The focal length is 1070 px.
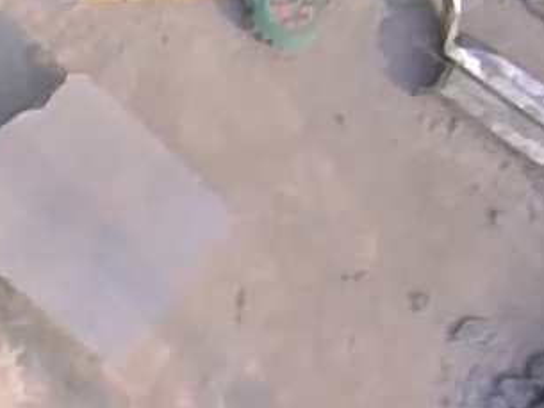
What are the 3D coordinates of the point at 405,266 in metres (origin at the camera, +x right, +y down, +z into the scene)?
(0.144, 0.068, 1.203)

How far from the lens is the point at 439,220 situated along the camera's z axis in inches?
47.79

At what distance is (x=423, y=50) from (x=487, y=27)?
4.32 inches

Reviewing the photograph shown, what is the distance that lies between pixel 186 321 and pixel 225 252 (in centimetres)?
8.4

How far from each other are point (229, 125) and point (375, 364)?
11.86 inches

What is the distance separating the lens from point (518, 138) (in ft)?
3.962

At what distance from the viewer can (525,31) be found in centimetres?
125.0

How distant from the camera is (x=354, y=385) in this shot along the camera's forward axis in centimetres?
117.7

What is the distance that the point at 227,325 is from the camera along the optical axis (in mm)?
1122

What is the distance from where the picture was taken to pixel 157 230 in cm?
101.9

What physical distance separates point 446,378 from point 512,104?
12.02 inches

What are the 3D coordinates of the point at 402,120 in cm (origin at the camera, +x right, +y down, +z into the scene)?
(14.0, -9.1, 120.1)

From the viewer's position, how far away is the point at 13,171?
97.9cm

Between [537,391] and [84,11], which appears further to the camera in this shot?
[537,391]

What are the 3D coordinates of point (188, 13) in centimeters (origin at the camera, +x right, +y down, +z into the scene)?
(-8.7, -19.9, 111.8)

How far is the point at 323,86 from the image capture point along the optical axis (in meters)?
1.176

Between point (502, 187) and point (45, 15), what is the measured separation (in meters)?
0.533

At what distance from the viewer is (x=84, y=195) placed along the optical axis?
999mm

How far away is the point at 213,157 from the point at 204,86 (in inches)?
3.06
